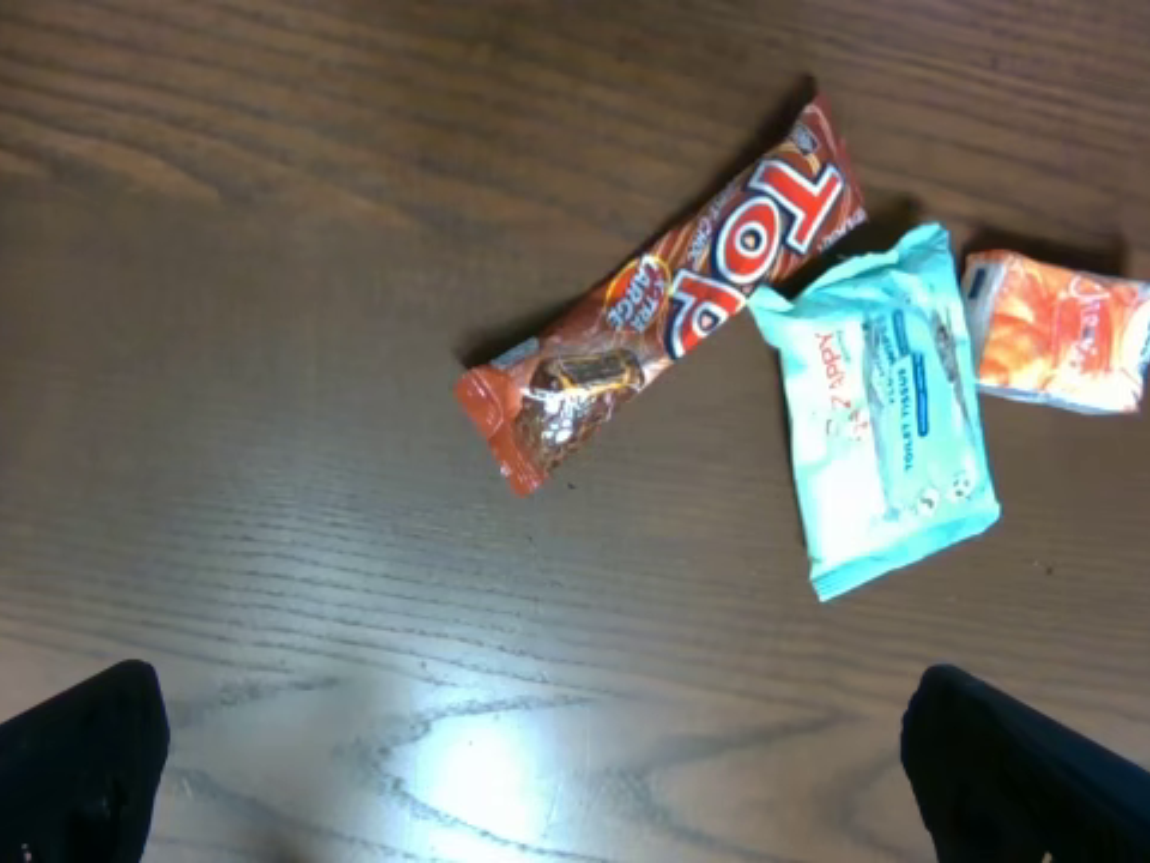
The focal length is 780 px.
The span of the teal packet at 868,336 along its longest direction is 12.1 cm.
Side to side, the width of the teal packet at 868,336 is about 6.9 cm.
